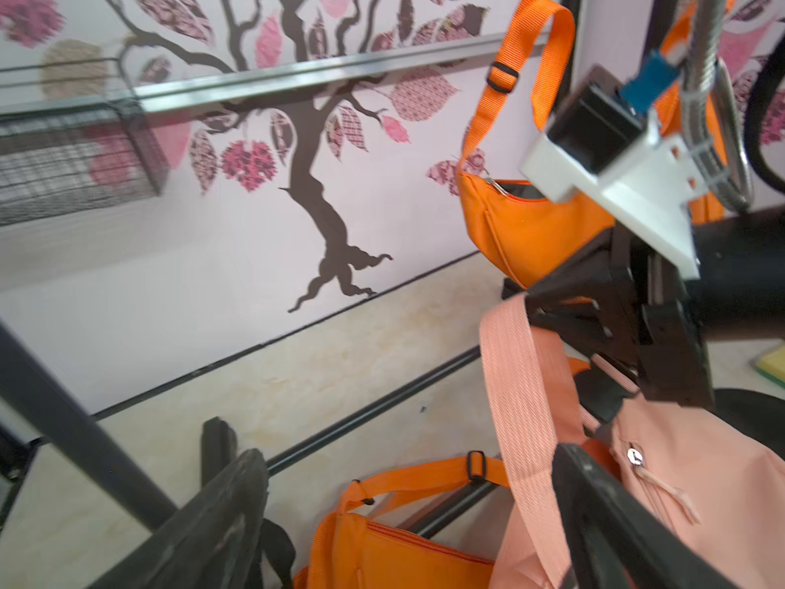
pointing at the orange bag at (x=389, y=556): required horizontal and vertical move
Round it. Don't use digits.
left: one centimetre; down: twenty-six centimetres
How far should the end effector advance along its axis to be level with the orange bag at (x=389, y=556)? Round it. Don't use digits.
ten centimetres
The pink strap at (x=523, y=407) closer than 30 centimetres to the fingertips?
yes
